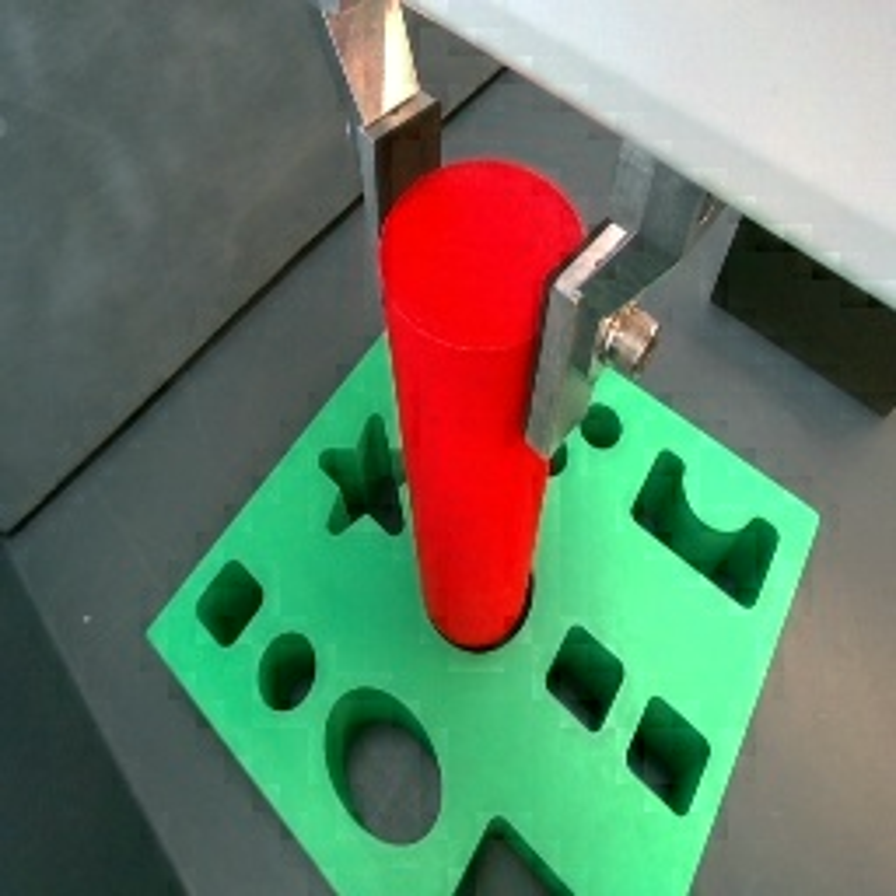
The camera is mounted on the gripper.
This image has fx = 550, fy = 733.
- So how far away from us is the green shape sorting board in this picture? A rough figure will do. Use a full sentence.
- The depth at the green shape sorting board is 23 cm.
